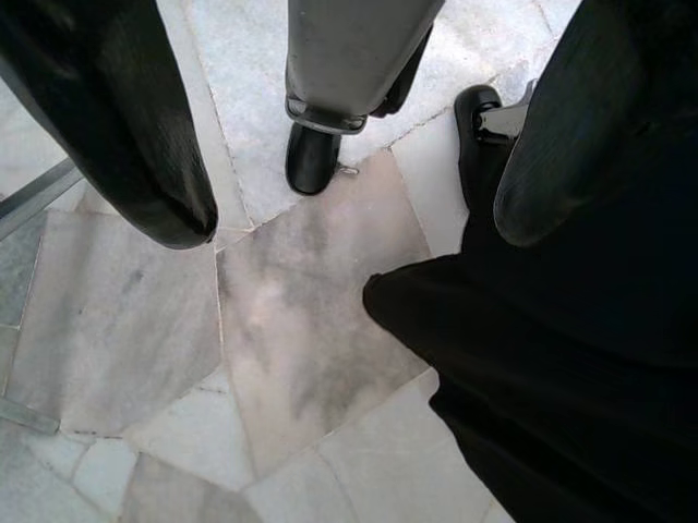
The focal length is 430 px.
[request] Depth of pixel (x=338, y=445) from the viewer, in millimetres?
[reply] 647 millimetres
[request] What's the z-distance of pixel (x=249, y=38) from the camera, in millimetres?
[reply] 597 millimetres
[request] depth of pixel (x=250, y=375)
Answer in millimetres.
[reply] 632 millimetres
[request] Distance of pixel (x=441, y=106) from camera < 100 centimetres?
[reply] Yes
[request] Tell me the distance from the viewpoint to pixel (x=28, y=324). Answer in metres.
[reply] 0.605 metres
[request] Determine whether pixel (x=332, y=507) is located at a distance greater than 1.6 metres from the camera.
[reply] No
